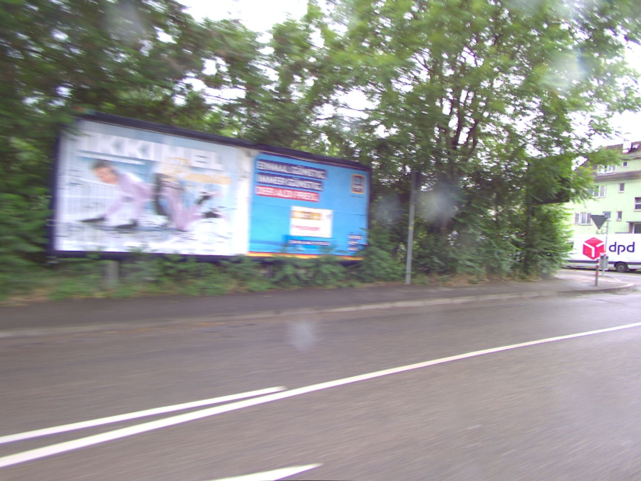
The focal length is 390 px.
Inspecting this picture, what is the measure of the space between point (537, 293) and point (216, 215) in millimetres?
9947

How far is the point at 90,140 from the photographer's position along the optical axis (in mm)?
7736

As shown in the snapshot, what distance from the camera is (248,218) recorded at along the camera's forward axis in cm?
959

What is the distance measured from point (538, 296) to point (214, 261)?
962 cm

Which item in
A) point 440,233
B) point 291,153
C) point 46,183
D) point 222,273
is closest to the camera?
point 46,183

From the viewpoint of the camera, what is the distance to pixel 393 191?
13.8 m

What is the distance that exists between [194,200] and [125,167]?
5.11 ft

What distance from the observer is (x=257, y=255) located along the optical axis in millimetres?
9751

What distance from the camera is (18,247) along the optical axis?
6900mm

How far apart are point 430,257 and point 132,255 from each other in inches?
331

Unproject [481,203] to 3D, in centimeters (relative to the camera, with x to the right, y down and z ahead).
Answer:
(511, -112, 1269)

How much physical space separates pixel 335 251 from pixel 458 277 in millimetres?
4598

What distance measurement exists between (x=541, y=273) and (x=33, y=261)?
55.9 ft

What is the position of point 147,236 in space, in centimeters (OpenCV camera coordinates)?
(-373, -8, 840)

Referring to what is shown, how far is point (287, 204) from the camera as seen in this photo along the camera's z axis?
10.1 metres

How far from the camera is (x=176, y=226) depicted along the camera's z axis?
8719mm

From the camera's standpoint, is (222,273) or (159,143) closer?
(159,143)

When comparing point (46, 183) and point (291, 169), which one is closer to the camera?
point (46, 183)

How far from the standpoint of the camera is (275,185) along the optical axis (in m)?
9.95

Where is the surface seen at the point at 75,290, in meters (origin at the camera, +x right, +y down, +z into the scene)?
(-4.69, 0.91, 7.42)

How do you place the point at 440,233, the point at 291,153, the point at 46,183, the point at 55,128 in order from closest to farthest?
1. the point at 55,128
2. the point at 46,183
3. the point at 291,153
4. the point at 440,233

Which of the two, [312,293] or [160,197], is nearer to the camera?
[160,197]

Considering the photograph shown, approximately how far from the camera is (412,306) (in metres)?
9.59
